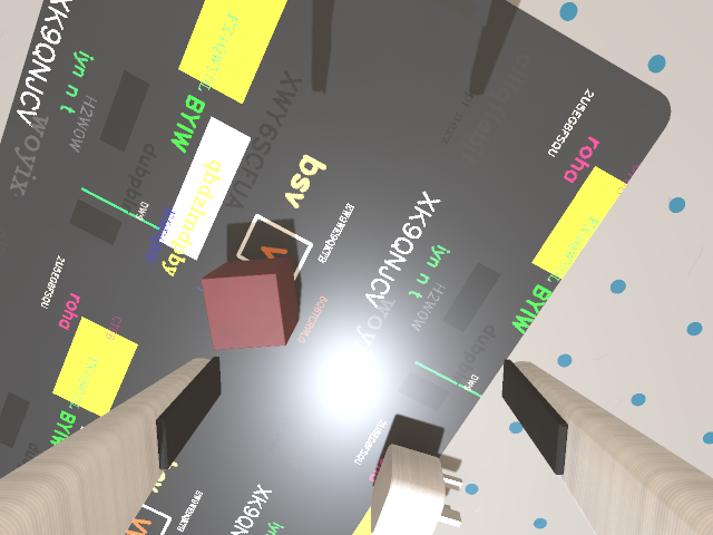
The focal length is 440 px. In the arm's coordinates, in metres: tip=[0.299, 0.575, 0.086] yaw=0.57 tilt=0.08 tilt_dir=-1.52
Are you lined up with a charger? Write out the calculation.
Charger: at (411, 494)
Spot straight below the gripper: (372, 254)
Gap right in the image ≈ 0.024 m
Gap up in the image ≈ -0.133 m
Image right, in the arm's axes = (cos(yaw), sin(yaw)) = (cos(0.57), sin(0.57)) = (0.842, 0.540)
Image up, in the arm's axes = (-sin(yaw), cos(yaw)) = (-0.540, 0.842)
Move = gap right × image right + gap up × image up = 0.024 × (0.842, 0.540) + (-0.133) × (-0.540, 0.842) = (0.092, -0.099) m
Goal = tip + move = (0.299, 0.575) + (0.092, -0.099) = (0.391, 0.476) m
Distance to move = √(0.092² + (-0.099)²) = 0.135 m
Lined up (within 0.02 m)? 0.135 ≥ 0.02, so no
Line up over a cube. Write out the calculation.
Cube: at (251, 303)
Spot straight below the gripper: (372, 254)
Gap right in the image ≈ -0.063 m
Gap up in the image ≈ -0.019 m
Image right, in the arm's axes = (cos(yaw), sin(yaw)) = (cos(0.57), sin(0.57)) = (0.842, 0.540)
Image up, in the arm's axes = (-sin(yaw), cos(yaw)) = (-0.540, 0.842)
Move = gap right × image right + gap up × image up = -0.063 × (0.842, 0.540) + (-0.019) × (-0.540, 0.842) = (-0.043, -0.050) m
Goal = tip + move = (0.299, 0.575) + (-0.043, -0.050) = (0.256, 0.525) m
Distance to move = √((-0.043)² + (-0.050)²) = 0.066 m
Lined up before moving (within 0.02 m)? 0.066 ≥ 0.02, so no
